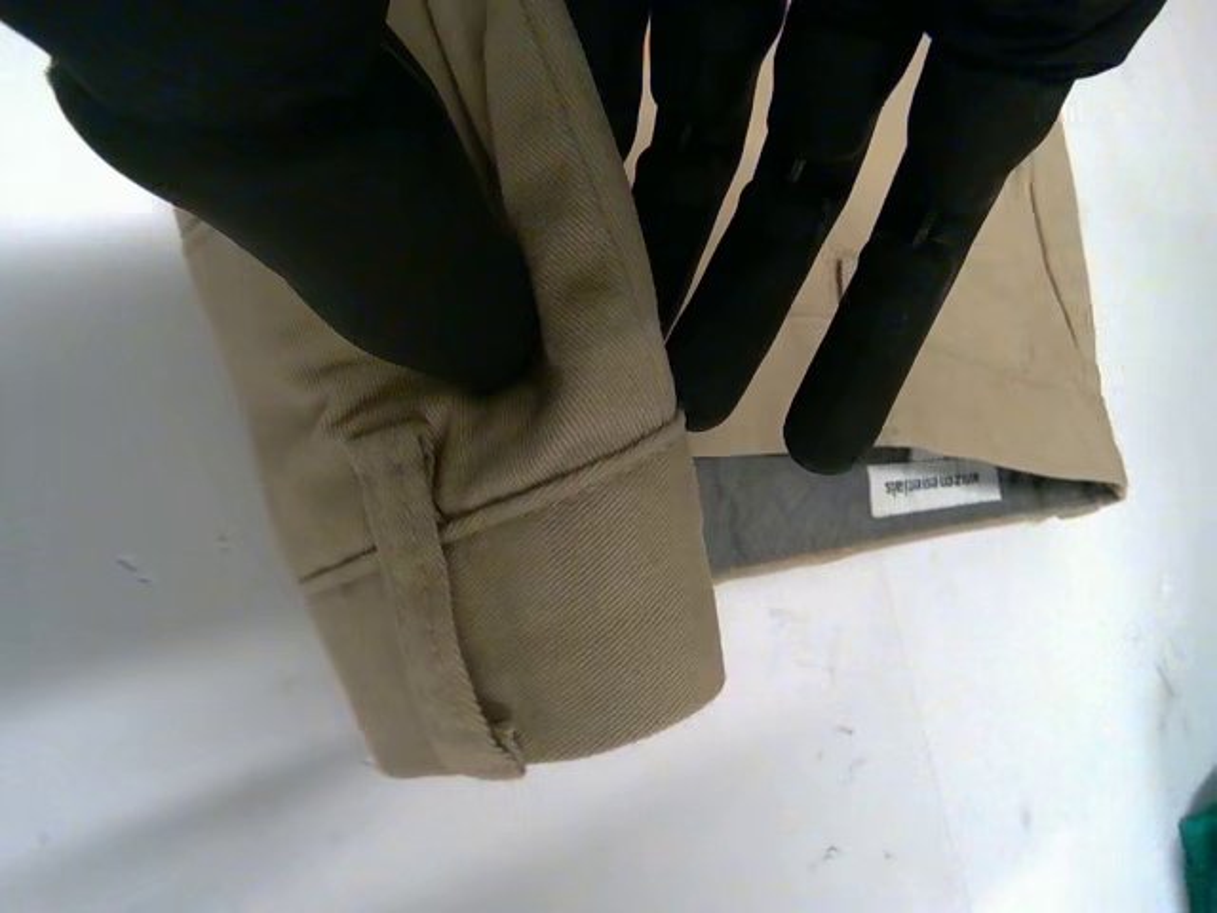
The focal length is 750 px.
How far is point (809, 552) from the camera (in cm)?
22.9
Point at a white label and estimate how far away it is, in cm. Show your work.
Position in the image: (932, 485)
Edges: (930, 461), (937, 510)
Span in pixels = sqrt((937 - 930)**2 + (510 - 461)**2) = 49 px
True span ~ 1.7 cm
Distance from the camera = focal length * true span / span in pixels = 750 * 1.7 / 49 = 26.0 cm
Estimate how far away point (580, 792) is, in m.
0.183
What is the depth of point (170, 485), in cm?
15.0
